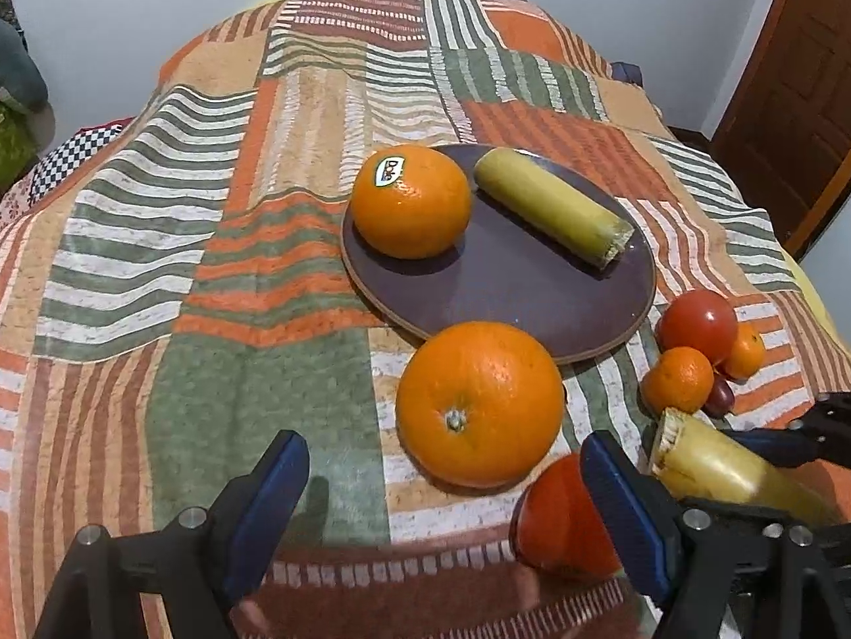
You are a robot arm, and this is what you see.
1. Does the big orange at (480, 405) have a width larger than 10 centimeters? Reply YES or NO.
NO
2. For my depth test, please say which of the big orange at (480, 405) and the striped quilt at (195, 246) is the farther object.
the striped quilt
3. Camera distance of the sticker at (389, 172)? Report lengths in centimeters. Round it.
about 19 centimeters
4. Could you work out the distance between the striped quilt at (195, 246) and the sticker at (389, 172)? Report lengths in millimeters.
about 138 millimeters
